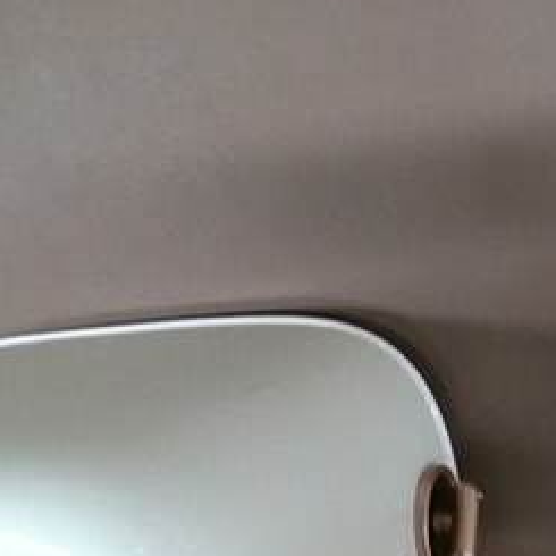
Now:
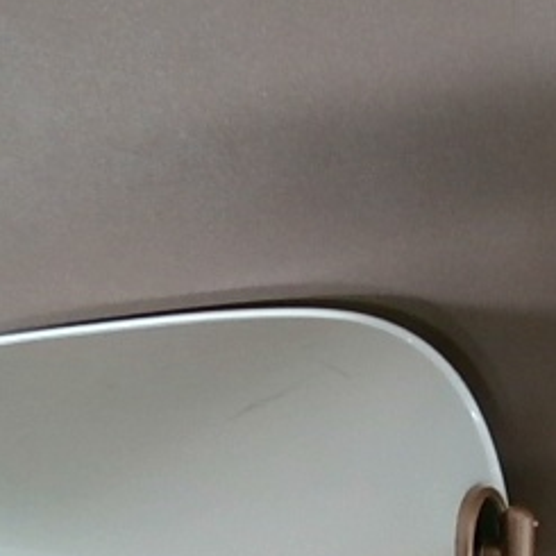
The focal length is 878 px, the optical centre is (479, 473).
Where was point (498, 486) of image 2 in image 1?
[450, 465]
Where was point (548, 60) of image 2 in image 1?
[495, 124]
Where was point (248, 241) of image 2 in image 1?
[246, 261]
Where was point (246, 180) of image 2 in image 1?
[246, 210]
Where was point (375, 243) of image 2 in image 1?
[353, 266]
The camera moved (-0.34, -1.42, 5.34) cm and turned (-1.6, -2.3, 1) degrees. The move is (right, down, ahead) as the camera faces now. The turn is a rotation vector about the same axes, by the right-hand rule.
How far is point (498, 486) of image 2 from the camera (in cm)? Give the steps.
Match in image 1: (450, 465)
Lens distortion: small
With the camera's turn undone = (450, 465) rotated by (1.6, 2.3, -1) degrees = (485, 441)
Disparity in y = 441 - 486 = -45 px
Pixels from centre = 441 - 473 = -32 px
Depth = (focal length * move down - pixels from centre * move ahead) / disparity = (878 * (-1.42) - (-32) * 5.34) / (-45) = (-1246.76 - (-170.88)) / (-45) = -1075.88 / (-45) = 23.9 cm
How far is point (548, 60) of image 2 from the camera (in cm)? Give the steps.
Match in image 1: (495, 124)
Lens distortion: small
With the camera's turn undone = (495, 124) rotated by (1.6, 2.3, -1) degrees = (524, 94)
Disparity in y = 94 - 60 = 34 px
Pixels from centre = 94 - 473 = -379 px
Depth = (focal length * move down - pixels from centre * move ahead) / disparity = (878 * (-1.42) - (-379) * 5.34) / 34 = (-1246.76 - (-2023.86)) / 34 = 777.1 / 34 = 22.9 cm
